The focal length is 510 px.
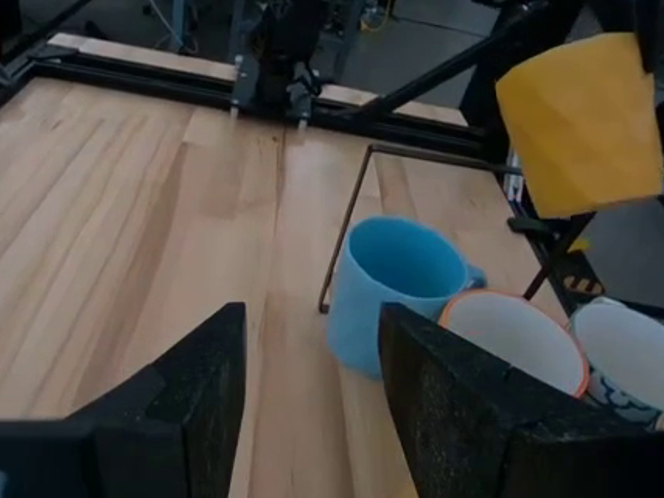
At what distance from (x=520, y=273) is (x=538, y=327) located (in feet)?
1.04

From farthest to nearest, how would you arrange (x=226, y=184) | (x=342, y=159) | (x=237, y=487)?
(x=342, y=159) → (x=226, y=184) → (x=237, y=487)

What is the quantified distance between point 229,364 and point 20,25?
11.590 feet

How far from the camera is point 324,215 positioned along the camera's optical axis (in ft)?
2.06

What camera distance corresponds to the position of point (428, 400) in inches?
3.32

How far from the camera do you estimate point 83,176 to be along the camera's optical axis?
56.6 centimetres

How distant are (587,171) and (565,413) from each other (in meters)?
0.30

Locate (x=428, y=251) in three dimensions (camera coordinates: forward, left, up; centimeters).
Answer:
(40.3, -7.3, -0.2)

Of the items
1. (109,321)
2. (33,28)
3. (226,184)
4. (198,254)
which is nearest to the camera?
(109,321)

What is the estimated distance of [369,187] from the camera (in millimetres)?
703

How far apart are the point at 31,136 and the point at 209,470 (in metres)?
0.67

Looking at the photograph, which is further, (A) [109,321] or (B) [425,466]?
(A) [109,321]

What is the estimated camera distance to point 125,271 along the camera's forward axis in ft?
1.56

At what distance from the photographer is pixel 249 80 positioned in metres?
0.76

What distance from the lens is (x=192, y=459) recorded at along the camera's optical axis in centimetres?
5.9

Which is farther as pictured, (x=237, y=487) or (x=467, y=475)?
(x=237, y=487)

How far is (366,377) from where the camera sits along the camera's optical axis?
45.5cm

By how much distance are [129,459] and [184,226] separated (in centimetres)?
53.0

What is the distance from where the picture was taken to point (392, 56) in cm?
374.0

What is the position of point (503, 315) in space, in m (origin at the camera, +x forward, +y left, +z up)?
(0.338, -0.109, -0.042)

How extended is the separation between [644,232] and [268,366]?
2887mm

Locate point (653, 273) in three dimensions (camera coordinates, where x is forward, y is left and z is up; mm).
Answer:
(2510, -1486, -111)

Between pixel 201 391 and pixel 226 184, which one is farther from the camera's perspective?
pixel 226 184
